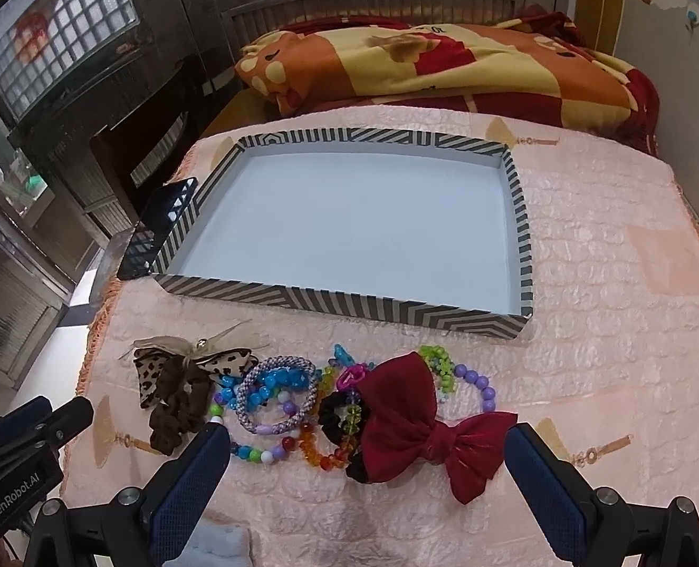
### Which is farther out, the point at (439, 238) or the point at (405, 65)?
point at (405, 65)

### Which is farther out, the point at (226, 264) or the point at (358, 423)?
point at (226, 264)

### Which is farther out, the point at (299, 313) or the point at (366, 197)?
point at (366, 197)

### depth from camera for the point at (389, 197)
Measure in centimeters.
32.1

### Give me the direct distance from the point at (389, 197) to the point at (358, 423). Measure in centimeters.
22.2

### Distance, the point at (439, 238) to the point at (226, 264)? Measure in centimeters.
20.1

### What's the distance between the point at (405, 65) and the point at (366, 197)? Measure in centimeters.
22.0

